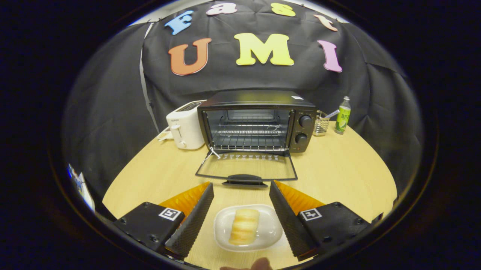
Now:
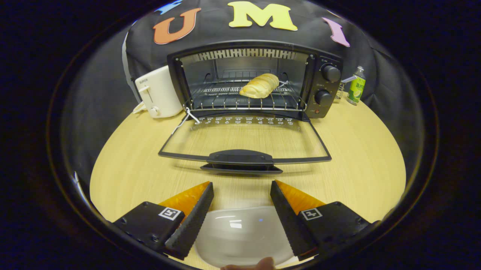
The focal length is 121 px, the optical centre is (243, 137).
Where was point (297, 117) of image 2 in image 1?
[282, 154]
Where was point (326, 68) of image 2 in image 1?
[302, 118]
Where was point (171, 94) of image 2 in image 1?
[196, 133]
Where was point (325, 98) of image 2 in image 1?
[302, 140]
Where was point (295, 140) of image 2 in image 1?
[280, 168]
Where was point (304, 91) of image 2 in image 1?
[287, 135]
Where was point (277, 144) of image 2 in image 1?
[267, 171]
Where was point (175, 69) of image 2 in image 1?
[203, 118]
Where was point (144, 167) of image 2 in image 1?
[177, 182]
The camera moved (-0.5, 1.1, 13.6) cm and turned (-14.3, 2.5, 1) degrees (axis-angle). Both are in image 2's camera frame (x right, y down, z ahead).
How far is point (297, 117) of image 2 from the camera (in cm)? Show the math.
In image 1: (282, 154)
Lens distortion: too large to triangulate
Estimated depth ≈ 22.6 cm
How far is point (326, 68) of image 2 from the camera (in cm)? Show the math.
In image 1: (302, 118)
Lens distortion: too large to triangulate
Estimated depth ≈ 13.5 cm
